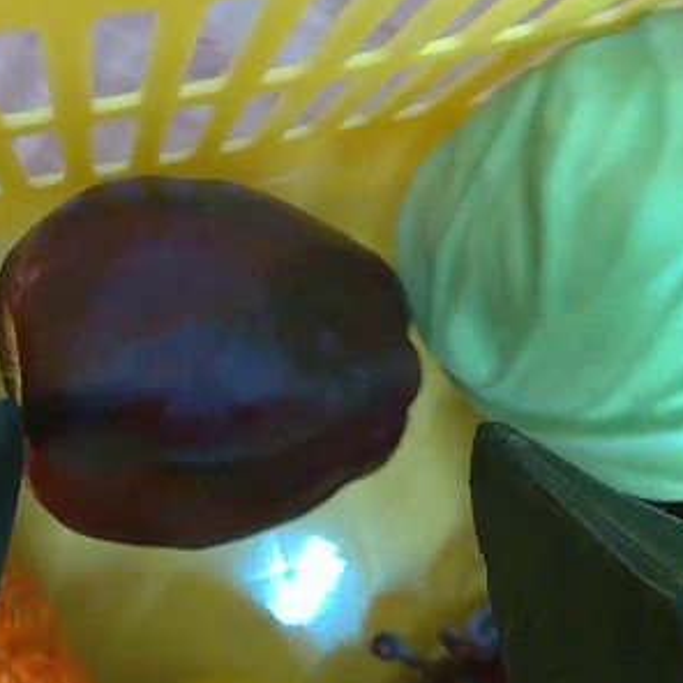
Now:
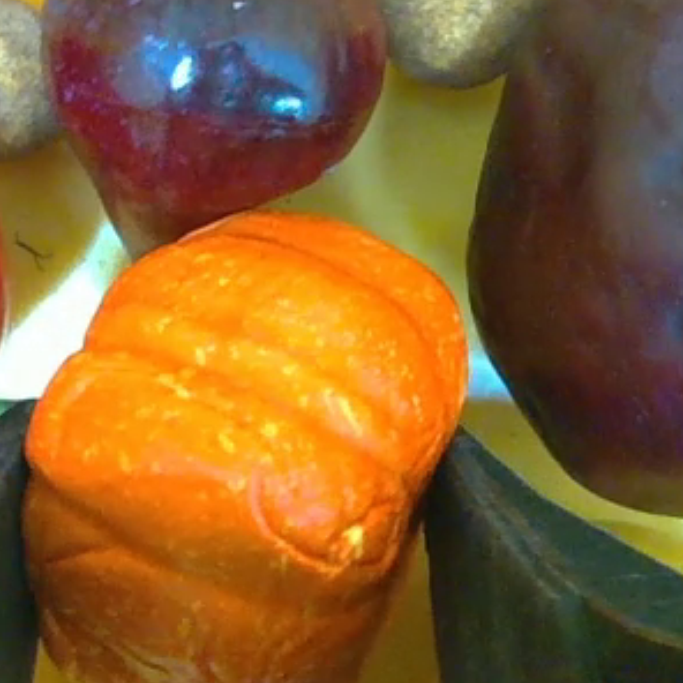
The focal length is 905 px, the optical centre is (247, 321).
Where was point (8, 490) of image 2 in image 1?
on the gripper
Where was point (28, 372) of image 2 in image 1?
out of view
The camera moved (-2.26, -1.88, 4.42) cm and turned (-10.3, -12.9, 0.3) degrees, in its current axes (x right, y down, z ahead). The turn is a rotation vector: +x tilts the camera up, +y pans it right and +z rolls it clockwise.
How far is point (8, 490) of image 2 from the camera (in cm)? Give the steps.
Same point in image 1: it moves with the camera, so can't triangulate
Depth by eye ≈ 10.8 cm
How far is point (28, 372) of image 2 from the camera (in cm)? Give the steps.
Same point in image 1: out of view, so can't triangulate
Depth by eye ≈ 17.6 cm
